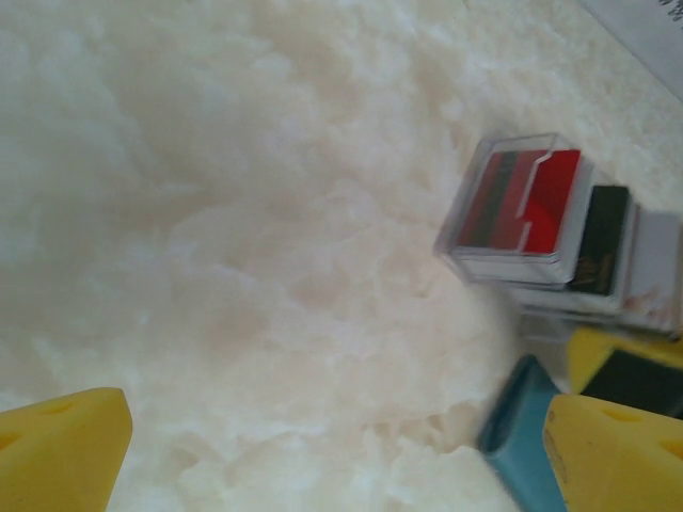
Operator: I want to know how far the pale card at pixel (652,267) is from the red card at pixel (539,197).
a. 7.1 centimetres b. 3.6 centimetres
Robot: a
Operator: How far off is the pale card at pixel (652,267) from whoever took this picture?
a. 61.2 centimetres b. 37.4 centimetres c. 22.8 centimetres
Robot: c
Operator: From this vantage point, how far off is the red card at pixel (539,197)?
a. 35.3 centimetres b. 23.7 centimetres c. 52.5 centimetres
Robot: b
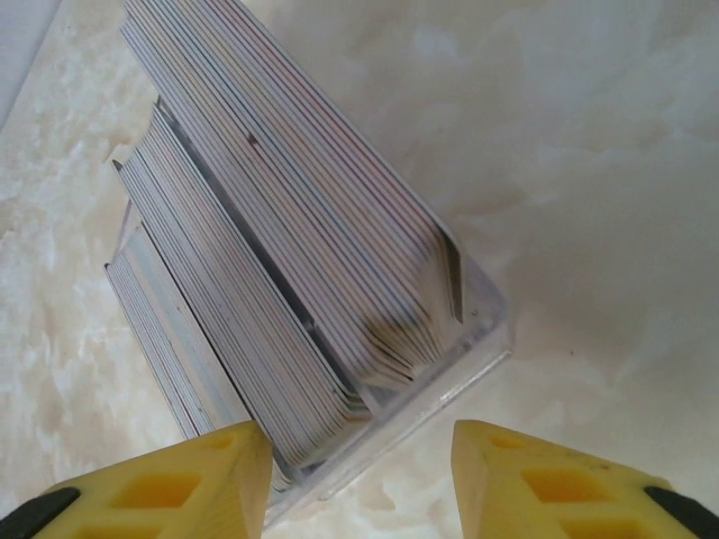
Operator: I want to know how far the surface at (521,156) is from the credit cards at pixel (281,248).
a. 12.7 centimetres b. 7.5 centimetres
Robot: b
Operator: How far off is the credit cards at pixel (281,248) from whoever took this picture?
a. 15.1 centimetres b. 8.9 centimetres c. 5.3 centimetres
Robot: b
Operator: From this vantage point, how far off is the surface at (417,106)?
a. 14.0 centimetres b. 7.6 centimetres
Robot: a
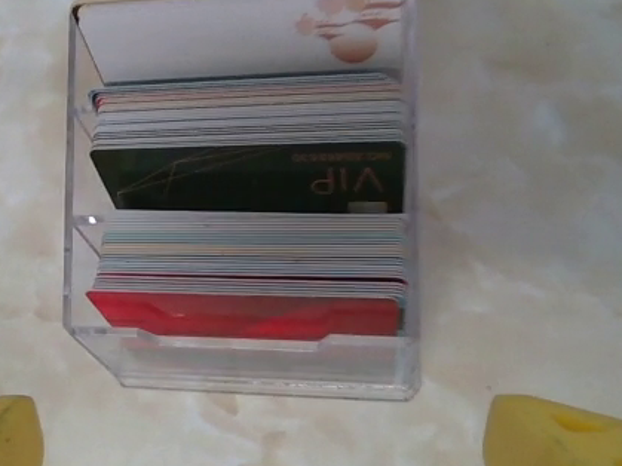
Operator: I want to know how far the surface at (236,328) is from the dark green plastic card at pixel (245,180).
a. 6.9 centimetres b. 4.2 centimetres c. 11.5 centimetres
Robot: b
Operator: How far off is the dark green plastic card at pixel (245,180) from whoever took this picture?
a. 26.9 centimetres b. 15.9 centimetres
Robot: b
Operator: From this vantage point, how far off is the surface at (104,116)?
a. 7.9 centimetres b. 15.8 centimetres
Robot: b
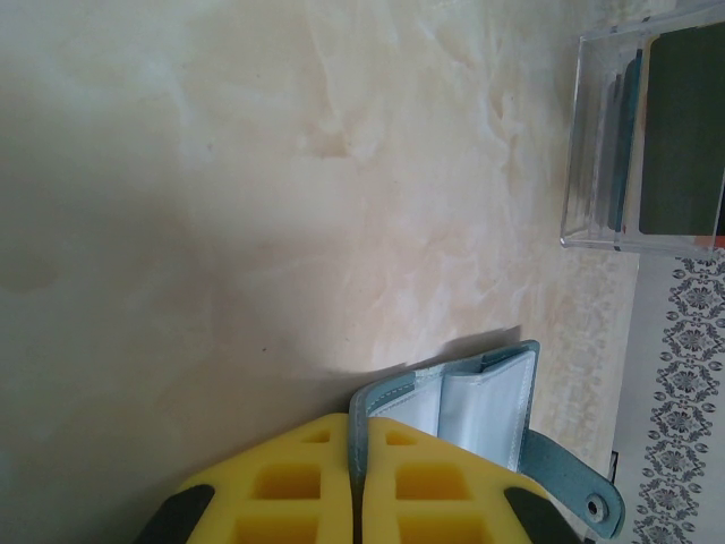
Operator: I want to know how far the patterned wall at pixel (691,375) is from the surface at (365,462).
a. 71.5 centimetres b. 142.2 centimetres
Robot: a
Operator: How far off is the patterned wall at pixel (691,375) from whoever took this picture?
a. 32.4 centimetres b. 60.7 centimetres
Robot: b
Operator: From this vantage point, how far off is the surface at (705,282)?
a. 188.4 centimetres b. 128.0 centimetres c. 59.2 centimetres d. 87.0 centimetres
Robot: c
